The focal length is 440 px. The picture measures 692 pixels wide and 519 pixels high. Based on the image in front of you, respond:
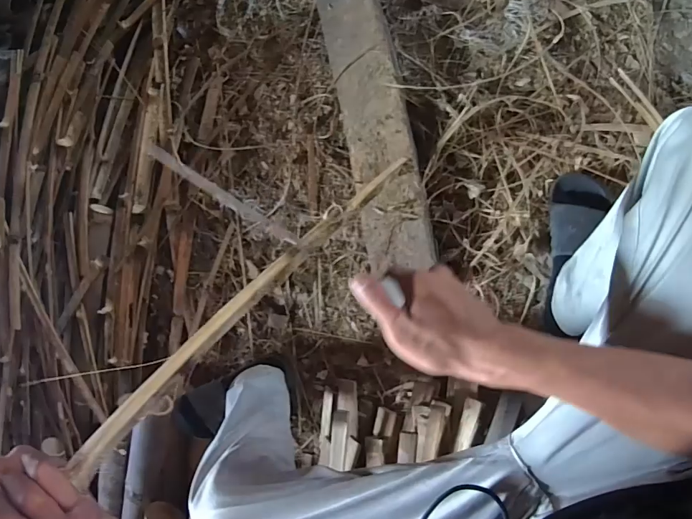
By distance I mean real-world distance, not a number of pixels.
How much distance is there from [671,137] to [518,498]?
368mm

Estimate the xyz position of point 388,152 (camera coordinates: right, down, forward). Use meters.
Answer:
(0.068, -0.174, 0.702)

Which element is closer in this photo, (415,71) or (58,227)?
(415,71)

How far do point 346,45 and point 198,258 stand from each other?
21.23 inches

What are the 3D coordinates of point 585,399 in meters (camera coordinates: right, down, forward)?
(0.181, 0.109, 0.290)

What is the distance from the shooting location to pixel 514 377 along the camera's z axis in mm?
310

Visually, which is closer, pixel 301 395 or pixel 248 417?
pixel 248 417

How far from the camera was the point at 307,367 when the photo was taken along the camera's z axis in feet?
2.988

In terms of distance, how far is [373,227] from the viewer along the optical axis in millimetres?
734

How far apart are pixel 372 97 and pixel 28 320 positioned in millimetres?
1000

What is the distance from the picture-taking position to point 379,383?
84.4 cm

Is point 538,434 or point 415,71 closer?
point 538,434

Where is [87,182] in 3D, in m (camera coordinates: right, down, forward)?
(-0.618, -0.176, 0.914)

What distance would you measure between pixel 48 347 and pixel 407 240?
3.056 feet

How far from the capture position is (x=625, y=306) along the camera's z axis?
0.332m

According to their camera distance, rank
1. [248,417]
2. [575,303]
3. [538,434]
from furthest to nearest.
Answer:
[248,417] → [575,303] → [538,434]

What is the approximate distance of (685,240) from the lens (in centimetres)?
28.9

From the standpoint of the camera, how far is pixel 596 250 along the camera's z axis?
0.511 metres

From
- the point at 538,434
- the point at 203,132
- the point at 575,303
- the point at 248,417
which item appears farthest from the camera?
the point at 203,132

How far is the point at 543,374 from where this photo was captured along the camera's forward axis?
11.85 inches

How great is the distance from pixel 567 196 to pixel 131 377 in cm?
109.5

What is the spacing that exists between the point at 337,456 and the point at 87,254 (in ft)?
2.363

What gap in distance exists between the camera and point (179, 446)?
85.2 cm
